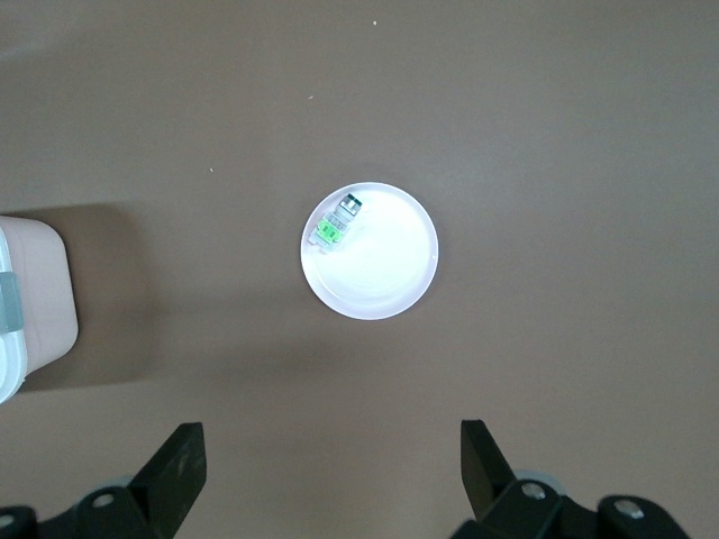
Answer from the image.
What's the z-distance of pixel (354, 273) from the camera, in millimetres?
600 millimetres

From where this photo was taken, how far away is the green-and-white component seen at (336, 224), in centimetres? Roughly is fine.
57 centimetres

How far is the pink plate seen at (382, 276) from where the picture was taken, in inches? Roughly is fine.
24 inches

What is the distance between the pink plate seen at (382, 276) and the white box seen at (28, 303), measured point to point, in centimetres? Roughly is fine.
43 centimetres

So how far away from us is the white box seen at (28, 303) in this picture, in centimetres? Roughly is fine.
50 centimetres

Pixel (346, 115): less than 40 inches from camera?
yes

